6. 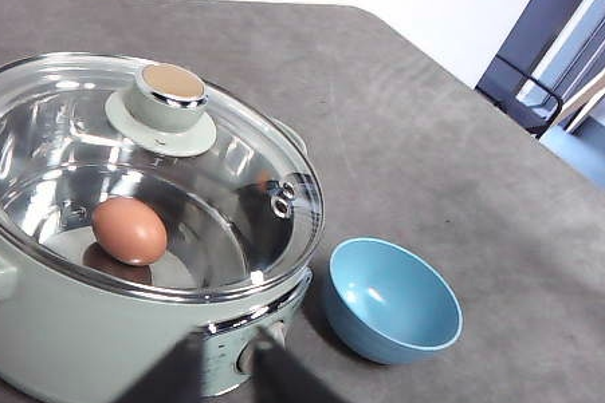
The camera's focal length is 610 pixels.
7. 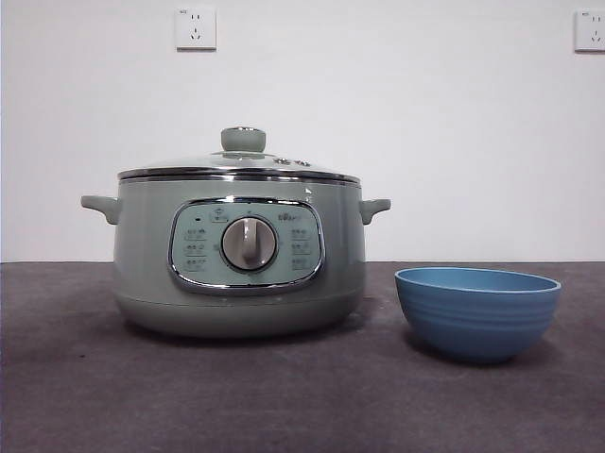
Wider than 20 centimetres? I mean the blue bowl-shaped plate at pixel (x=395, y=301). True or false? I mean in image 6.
False
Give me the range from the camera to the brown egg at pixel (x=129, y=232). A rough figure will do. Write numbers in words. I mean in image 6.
Forty-one centimetres
